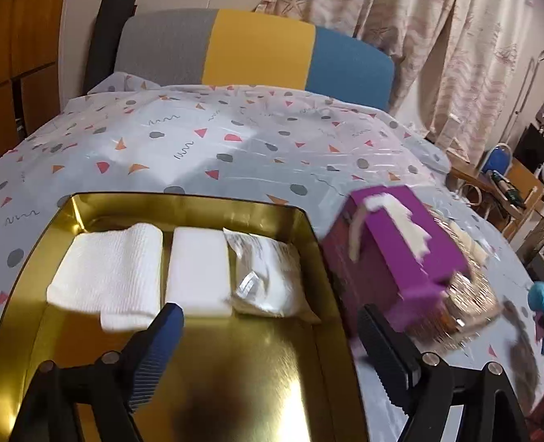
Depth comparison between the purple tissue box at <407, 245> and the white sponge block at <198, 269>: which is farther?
the white sponge block
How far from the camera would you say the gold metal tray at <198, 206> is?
roughly 26.9 centimetres
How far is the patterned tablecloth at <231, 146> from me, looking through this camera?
roughly 48.1 centimetres
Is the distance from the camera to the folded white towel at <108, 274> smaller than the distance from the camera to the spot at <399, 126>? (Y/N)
Y
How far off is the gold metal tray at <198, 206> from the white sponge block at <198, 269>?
roughly 7.8 centimetres
